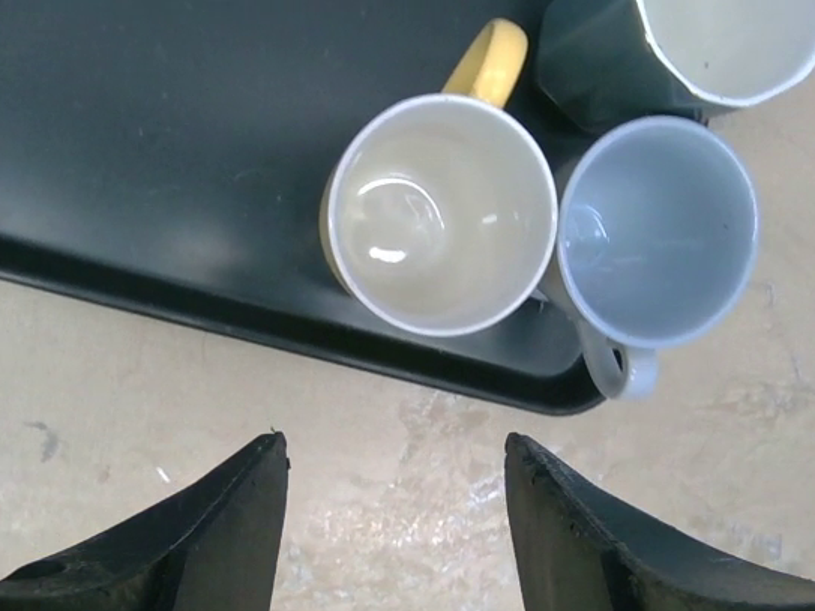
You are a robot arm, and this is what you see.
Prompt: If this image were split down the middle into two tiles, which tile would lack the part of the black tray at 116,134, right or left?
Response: right

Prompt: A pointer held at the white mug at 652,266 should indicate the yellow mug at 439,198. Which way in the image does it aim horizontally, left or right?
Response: left

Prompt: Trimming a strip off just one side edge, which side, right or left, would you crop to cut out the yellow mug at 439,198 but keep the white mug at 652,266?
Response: left

